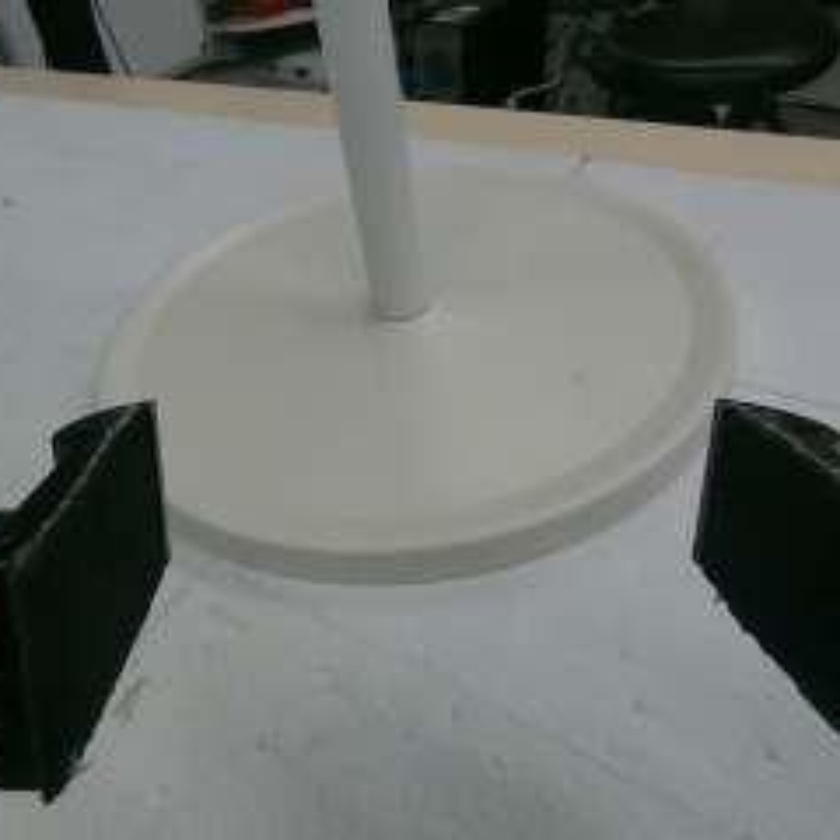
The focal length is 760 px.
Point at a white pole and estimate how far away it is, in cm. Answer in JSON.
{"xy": [400, 288], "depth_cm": 24.3}
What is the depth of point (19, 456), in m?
0.245
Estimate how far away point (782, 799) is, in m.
0.136
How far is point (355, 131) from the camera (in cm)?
21.3
